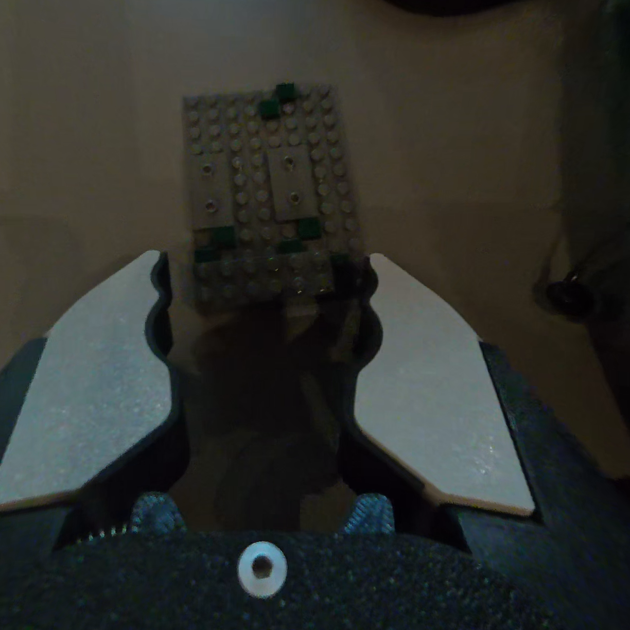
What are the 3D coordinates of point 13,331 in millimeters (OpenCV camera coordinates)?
(-109, 6, 138)

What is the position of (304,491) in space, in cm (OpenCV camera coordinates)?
(-0.5, 5.7, 14.1)

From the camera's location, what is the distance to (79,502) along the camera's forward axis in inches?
2.31

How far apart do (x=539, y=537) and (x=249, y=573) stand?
0.131 ft

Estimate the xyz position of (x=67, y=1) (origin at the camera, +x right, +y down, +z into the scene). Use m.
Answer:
(-0.118, -0.149, 0.173)

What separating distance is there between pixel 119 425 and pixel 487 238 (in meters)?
0.153

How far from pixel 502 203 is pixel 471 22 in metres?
0.097

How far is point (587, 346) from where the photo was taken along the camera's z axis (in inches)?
6.57

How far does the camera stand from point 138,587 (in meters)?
0.048

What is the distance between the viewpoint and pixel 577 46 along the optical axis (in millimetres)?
203

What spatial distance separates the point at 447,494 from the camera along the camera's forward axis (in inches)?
2.61

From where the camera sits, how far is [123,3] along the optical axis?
0.177 metres

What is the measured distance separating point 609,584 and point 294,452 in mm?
96

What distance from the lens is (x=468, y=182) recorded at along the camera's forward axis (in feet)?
0.583

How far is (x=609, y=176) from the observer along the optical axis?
7.35 inches

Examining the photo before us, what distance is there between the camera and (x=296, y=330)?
0.502ft
